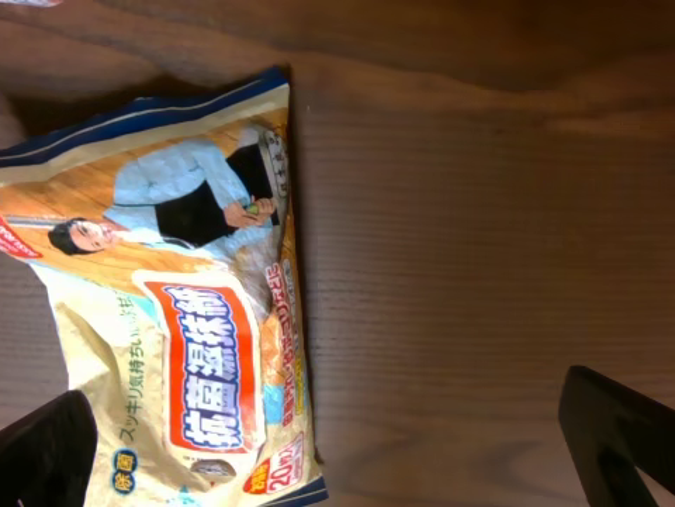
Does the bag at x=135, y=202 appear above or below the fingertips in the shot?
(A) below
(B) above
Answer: (B)
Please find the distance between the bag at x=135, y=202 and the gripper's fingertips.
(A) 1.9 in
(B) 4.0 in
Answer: (B)
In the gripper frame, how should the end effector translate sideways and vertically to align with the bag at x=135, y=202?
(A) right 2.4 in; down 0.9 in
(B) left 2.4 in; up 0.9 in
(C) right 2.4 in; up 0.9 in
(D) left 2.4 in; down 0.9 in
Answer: (B)
